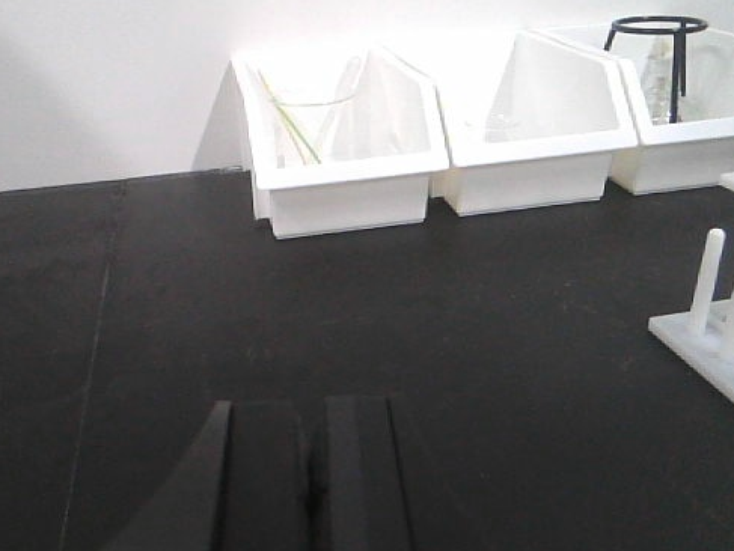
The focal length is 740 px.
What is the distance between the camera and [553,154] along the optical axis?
0.61 m

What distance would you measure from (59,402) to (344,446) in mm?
369

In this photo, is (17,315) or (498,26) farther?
(498,26)

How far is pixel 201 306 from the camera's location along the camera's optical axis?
51.5 centimetres

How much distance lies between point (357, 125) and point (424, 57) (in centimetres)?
9.9

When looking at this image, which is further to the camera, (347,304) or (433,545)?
(347,304)

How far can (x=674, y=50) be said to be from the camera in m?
0.67

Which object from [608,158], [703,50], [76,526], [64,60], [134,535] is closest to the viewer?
[134,535]

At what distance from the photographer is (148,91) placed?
73.4cm

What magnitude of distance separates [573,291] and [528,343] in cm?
7.8

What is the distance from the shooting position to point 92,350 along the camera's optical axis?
46.8 cm

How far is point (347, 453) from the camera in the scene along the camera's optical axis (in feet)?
0.32

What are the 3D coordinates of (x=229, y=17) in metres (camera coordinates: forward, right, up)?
(0.721, -0.136, 0.257)

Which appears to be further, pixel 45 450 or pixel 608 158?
pixel 608 158

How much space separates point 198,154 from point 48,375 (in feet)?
1.26

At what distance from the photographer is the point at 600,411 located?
40.5 cm

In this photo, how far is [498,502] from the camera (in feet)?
1.14

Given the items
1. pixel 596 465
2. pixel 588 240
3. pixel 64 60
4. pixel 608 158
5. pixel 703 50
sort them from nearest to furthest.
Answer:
pixel 596 465, pixel 588 240, pixel 608 158, pixel 64 60, pixel 703 50

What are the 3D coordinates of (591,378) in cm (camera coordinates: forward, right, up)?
(43.0, 12.6, -5.8)

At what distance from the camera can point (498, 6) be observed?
0.78 metres

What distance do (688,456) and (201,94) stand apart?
0.57 metres

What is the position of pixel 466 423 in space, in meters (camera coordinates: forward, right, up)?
(0.396, 0.052, -0.078)

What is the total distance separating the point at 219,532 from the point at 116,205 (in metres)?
0.66
